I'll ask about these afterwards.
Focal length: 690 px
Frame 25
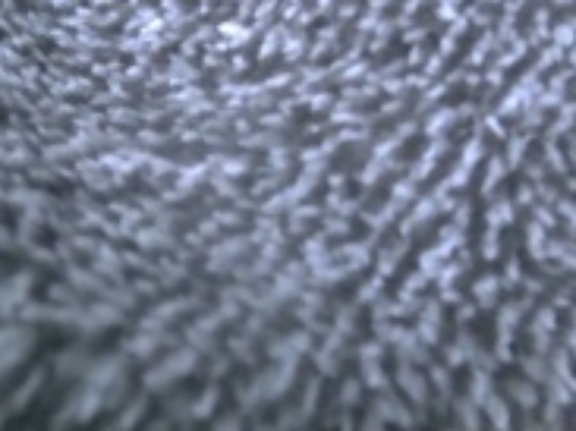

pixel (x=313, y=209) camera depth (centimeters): 6
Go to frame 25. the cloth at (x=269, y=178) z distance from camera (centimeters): 7
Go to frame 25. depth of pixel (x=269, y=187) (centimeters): 7
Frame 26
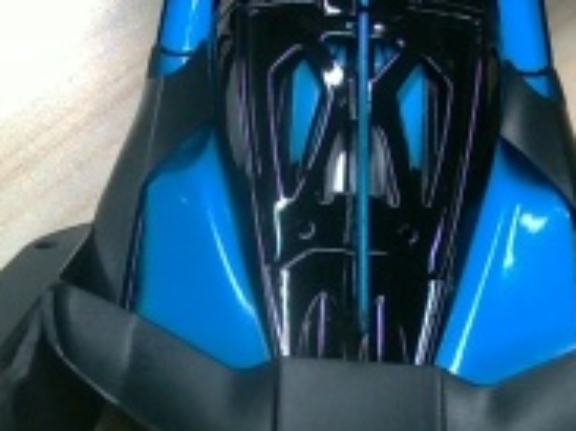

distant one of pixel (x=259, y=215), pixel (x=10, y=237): pixel (x=10, y=237)
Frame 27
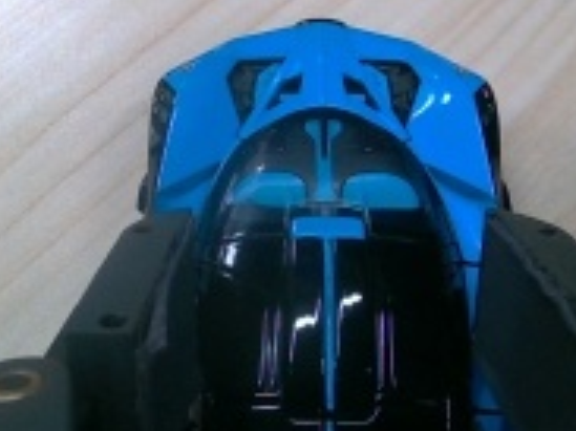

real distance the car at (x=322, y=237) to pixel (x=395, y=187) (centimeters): 2
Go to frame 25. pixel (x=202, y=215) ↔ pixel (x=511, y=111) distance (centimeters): 3
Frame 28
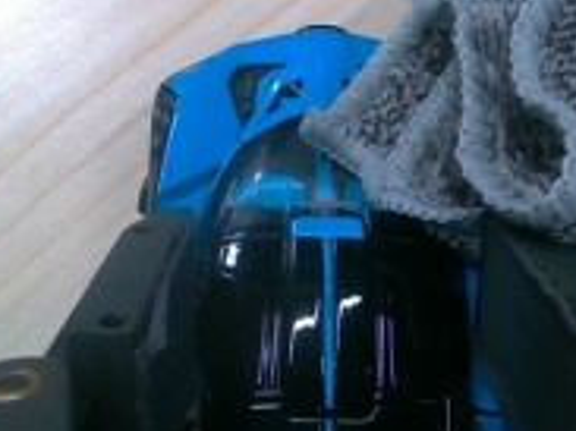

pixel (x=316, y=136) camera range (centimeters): 11
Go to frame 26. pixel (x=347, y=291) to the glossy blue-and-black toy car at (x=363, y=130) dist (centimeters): 2
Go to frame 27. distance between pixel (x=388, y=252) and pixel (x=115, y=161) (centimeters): 8
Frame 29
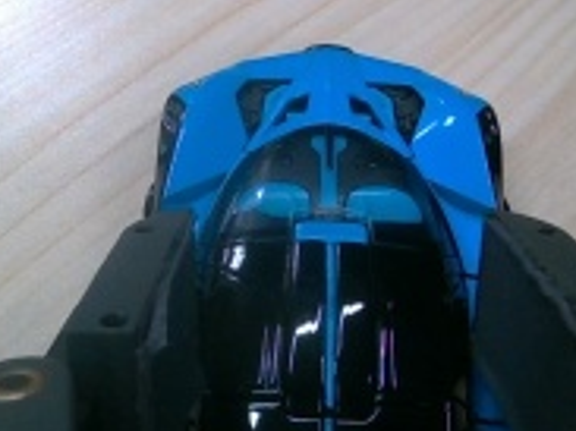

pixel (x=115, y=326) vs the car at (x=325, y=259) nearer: pixel (x=115, y=326)
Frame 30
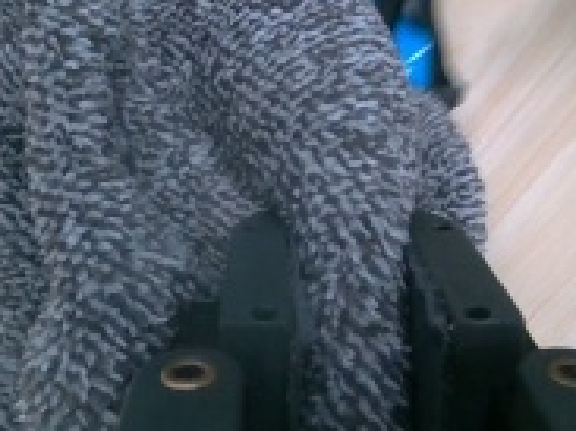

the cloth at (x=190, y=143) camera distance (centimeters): 9
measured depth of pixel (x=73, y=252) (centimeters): 9
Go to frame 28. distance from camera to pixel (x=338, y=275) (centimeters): 9
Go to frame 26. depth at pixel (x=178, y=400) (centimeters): 6
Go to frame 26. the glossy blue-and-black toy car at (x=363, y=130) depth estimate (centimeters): 8
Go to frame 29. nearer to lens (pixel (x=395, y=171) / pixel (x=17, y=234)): pixel (x=395, y=171)
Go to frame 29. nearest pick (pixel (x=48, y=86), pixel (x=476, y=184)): pixel (x=476, y=184)
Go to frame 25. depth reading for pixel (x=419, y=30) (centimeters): 7
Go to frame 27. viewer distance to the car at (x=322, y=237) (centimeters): 9
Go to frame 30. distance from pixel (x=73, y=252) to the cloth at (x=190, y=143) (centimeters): 2
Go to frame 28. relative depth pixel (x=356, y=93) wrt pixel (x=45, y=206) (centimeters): -4
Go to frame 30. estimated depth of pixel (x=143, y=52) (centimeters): 9
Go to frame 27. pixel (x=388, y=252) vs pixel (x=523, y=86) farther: pixel (x=523, y=86)
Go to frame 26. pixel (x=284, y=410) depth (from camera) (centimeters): 6
